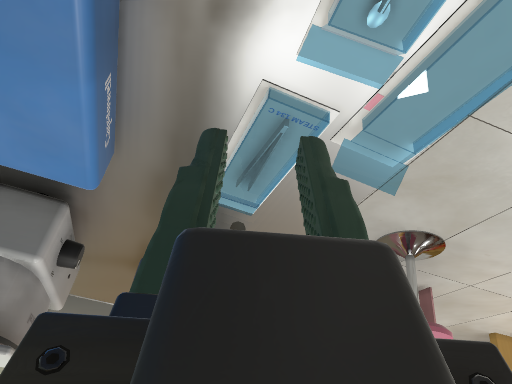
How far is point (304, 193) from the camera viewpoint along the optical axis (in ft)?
0.454

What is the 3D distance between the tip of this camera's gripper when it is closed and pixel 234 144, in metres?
0.137

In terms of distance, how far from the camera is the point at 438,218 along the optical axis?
190.3cm

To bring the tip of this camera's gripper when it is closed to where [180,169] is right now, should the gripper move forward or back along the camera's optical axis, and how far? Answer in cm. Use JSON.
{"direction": "back", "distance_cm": 4.0}

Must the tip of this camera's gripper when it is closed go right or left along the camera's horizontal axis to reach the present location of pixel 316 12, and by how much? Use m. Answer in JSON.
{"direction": "right", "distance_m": 0.030}

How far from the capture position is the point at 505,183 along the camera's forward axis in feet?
5.253

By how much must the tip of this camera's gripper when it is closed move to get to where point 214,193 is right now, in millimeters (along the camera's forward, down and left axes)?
(-48, 20, 17)

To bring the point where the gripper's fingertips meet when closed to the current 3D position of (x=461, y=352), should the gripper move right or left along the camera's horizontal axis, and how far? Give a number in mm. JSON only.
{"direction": "right", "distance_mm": 32}

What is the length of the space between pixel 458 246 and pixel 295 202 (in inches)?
83.11

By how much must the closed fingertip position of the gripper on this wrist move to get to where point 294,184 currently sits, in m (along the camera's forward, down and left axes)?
(0.173, 0.013, -0.033)

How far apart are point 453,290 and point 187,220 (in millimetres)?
3031

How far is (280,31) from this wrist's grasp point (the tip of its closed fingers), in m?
0.089

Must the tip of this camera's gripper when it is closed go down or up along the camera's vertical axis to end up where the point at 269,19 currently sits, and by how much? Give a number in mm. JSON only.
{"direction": "up", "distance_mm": 79}

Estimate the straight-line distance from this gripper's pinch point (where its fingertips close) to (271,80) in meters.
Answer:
0.095

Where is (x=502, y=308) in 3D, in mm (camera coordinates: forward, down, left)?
(2819, 904, -1912)

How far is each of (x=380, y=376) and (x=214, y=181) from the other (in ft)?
0.313

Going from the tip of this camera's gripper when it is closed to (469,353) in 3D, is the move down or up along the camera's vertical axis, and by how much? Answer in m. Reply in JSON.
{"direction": "down", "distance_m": 0.048}

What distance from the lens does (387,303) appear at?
0.042 metres

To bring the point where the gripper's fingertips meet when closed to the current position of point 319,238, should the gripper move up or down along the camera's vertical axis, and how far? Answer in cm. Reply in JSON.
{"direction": "down", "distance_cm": 2.6}

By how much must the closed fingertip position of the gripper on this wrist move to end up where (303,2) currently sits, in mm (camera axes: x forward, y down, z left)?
(30, -83, -23)
